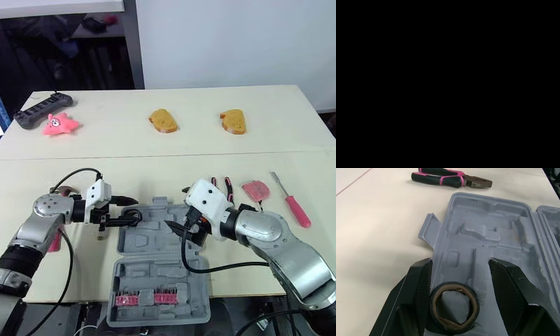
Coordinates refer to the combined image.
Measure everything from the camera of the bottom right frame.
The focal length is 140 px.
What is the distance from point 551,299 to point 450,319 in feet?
0.305

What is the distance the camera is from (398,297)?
6.2 cm

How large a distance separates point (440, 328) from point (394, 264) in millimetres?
79

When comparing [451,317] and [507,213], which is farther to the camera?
[507,213]

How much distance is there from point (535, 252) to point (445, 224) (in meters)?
0.110

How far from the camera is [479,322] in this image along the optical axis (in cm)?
11.0

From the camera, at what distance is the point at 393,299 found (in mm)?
62

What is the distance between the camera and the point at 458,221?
188mm

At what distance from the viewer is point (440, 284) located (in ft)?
0.411

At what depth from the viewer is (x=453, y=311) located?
0.113 meters

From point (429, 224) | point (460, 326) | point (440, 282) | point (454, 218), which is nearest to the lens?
point (460, 326)

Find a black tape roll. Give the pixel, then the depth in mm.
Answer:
(455,284), 124 mm

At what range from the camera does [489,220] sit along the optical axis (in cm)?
19.5

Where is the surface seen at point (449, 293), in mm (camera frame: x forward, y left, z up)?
(121, -2, -36)

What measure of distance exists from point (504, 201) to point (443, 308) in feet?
0.578

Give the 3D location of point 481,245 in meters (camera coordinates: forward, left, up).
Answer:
(0.162, -0.039, 0.008)

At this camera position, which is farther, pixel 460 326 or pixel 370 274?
pixel 370 274

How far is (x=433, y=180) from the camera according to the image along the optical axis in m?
0.252
